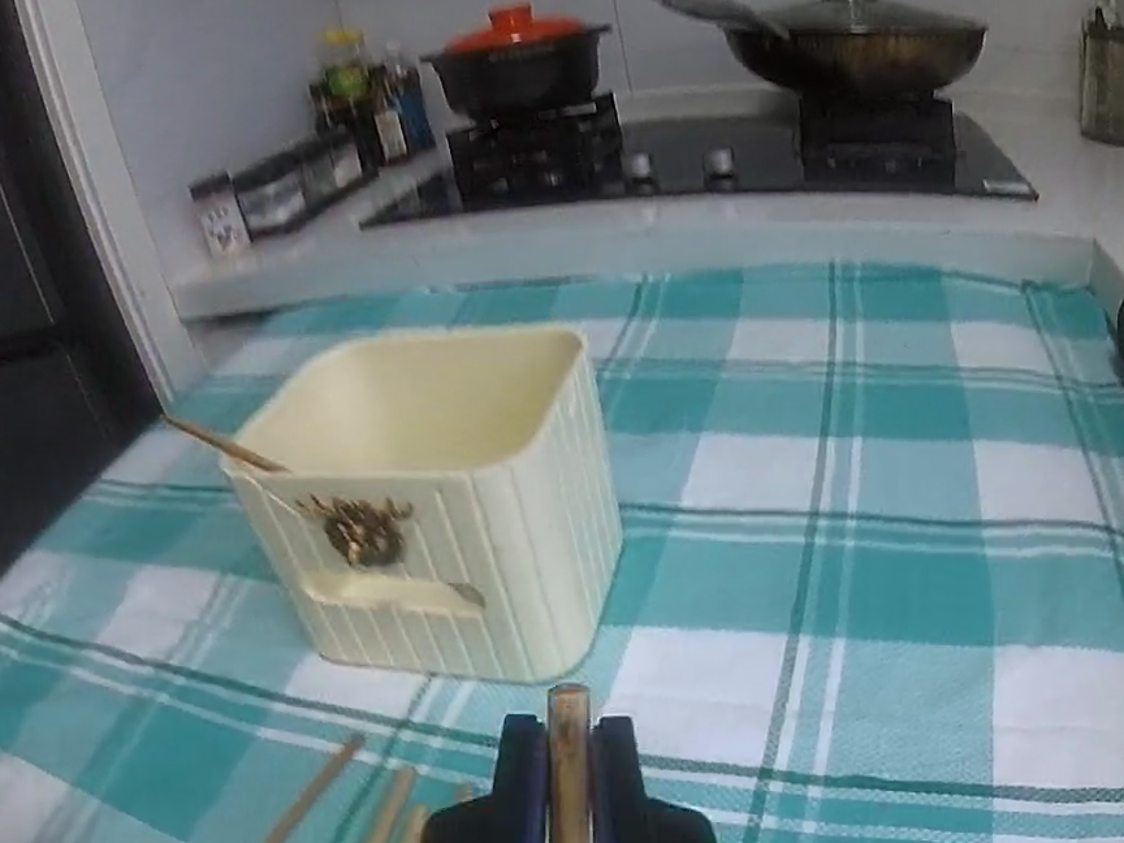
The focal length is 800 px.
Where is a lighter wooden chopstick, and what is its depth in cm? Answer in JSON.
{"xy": [298, 808], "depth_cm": 33.0}
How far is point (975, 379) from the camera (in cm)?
49.5
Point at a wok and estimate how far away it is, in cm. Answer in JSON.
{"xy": [869, 51], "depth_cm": 65.6}
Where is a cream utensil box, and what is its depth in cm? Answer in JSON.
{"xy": [442, 514], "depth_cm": 31.0}
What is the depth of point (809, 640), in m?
0.35
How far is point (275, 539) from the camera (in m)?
0.35
